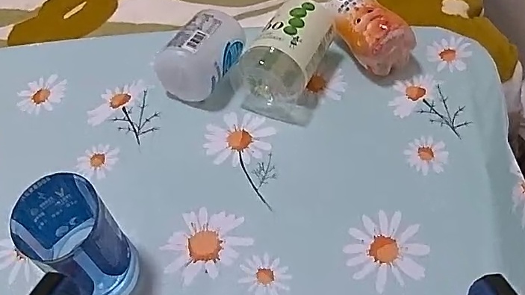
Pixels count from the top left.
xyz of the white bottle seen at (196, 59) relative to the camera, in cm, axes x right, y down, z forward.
(-6.5, -7.9, 39.5)
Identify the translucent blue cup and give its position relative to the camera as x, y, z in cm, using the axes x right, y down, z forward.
(-15.5, 6.0, 31.9)
